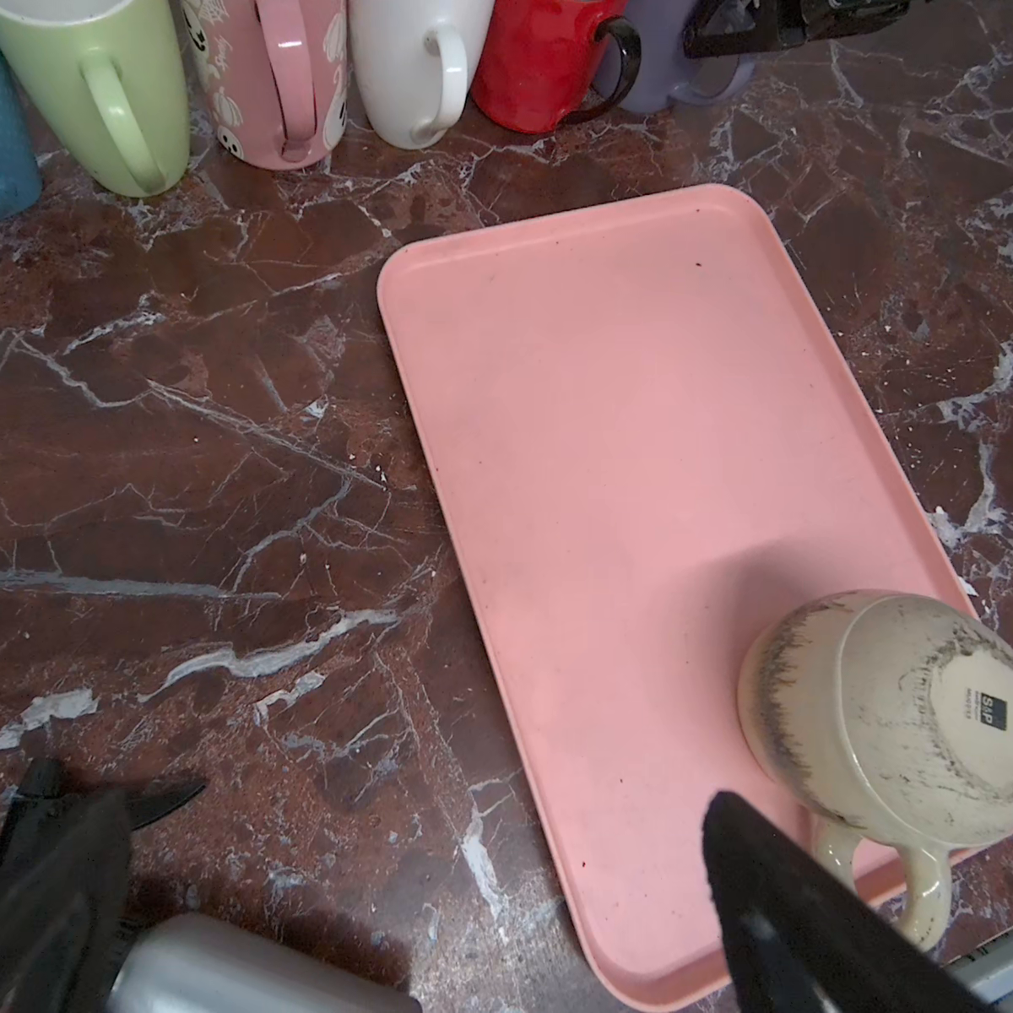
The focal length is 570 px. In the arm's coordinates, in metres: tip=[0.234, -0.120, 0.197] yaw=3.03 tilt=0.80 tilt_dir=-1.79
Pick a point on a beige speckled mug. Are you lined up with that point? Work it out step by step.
Beige speckled mug: at (895, 710)
Where the gripper would land if lowered vertically: (373, 755)
Error right in the picture ≈ 0.197 m
Error up in the picture ≈ 0.018 m
Picture right, in the arm's axes = (cos(yaw), sin(yaw)) = (cos(3.03), sin(3.03)) = (-0.994, 0.111)
Picture up, in the arm's axes = (-sin(yaw), cos(yaw)) = (-0.111, -0.994)
Move = error right × picture right + error up × picture up = 0.197 × (-0.994, 0.111) + 0.018 × (-0.111, -0.994) = (-0.198, 0.004) m
New position = tip + move = (0.234, -0.120) + (-0.198, 0.004) = (0.036, -0.116) m
Distance to move = √((-0.198)² + 0.004²) = 0.198 m
Lined up (within 0.02 m)? 0.198 ≥ 0.02, so no
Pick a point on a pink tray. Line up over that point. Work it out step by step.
Pink tray: at (625, 395)
Where the gripper would land if lowered vertically: (373, 755)
Error right in the picture ≈ 0.145 m
Error up in the picture ≈ 0.185 m
Picture right, in the arm's axes = (cos(yaw), sin(yaw)) = (cos(3.03), sin(3.03)) = (-0.994, 0.111)
Picture up, in the arm's axes = (-sin(yaw), cos(yaw)) = (-0.111, -0.994)
Move = error right × picture right + error up × picture up = 0.145 × (-0.994, 0.111) + 0.185 × (-0.111, -0.994) = (-0.165, -0.168) m
New position = tip + move = (0.234, -0.120) + (-0.165, -0.168) = (0.069, -0.288) m
Distance to move = √((-0.165)² + (-0.168)²) = 0.235 m
Lined up already (within 0.02 m)? 0.235 ≥ 0.02, so no
